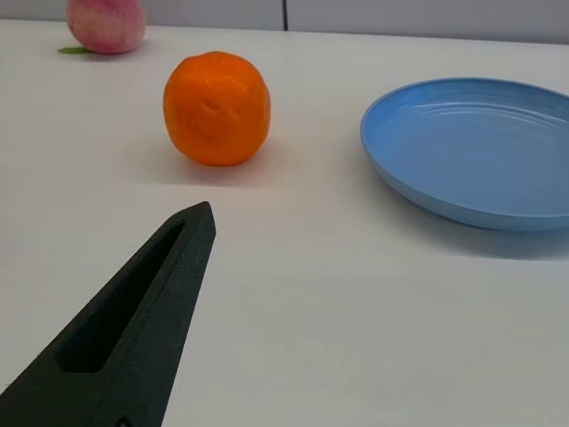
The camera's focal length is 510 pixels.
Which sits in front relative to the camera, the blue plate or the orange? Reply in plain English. I'd say the orange.
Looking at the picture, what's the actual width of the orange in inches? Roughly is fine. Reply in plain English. 3 inches wide.
